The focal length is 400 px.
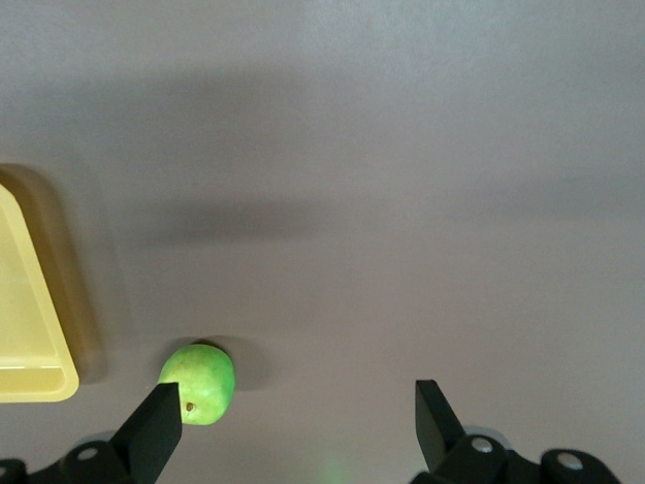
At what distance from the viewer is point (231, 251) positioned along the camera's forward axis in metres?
0.395

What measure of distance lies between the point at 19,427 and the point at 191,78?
1.615 ft

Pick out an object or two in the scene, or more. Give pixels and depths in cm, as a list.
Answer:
- apple [199, 383]: 38.9 cm

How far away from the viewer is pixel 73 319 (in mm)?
430

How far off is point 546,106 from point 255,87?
24.8 cm

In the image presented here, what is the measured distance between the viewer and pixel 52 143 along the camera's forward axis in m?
0.348

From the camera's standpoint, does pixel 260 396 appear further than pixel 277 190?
Yes

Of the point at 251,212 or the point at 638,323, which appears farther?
the point at 638,323

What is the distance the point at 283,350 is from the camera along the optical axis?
449mm

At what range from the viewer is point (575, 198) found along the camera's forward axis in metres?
0.374

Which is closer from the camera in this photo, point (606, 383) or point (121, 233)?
point (121, 233)

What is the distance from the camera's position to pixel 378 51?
0.319 m

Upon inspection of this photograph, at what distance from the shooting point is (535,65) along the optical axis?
32.4 centimetres

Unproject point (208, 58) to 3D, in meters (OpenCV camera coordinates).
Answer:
(-0.091, -0.148, 0.320)

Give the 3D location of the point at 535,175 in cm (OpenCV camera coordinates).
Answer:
(19.5, -6.1, 36.4)

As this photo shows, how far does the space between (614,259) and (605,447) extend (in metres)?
0.297

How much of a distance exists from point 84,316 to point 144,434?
0.370 m

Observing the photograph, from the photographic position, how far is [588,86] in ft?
1.087
